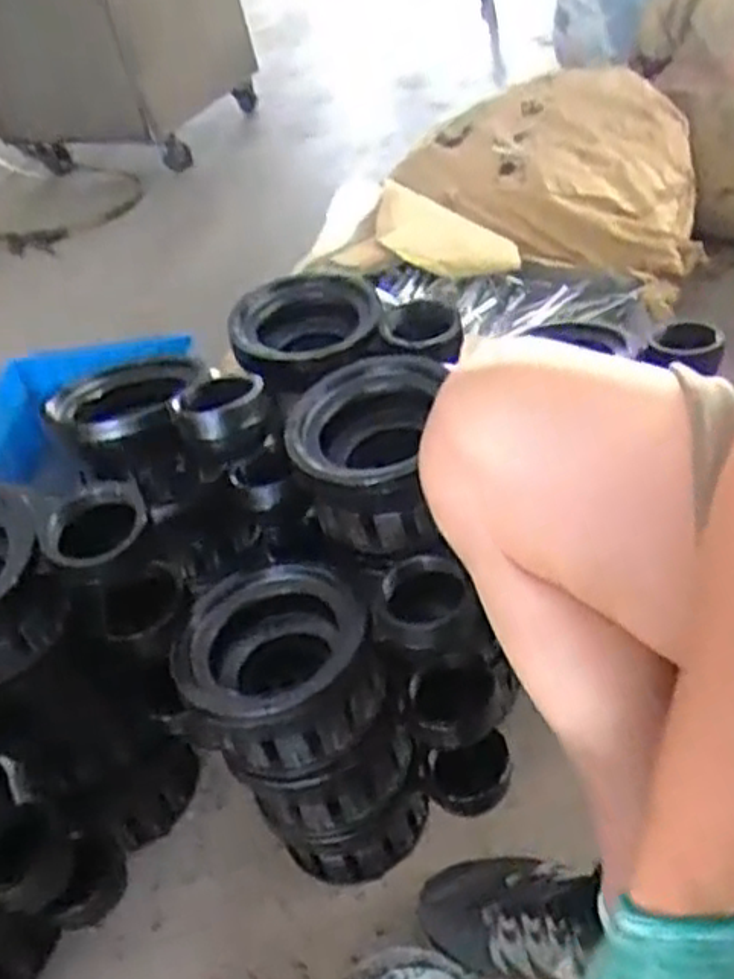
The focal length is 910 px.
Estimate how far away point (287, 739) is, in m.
0.704
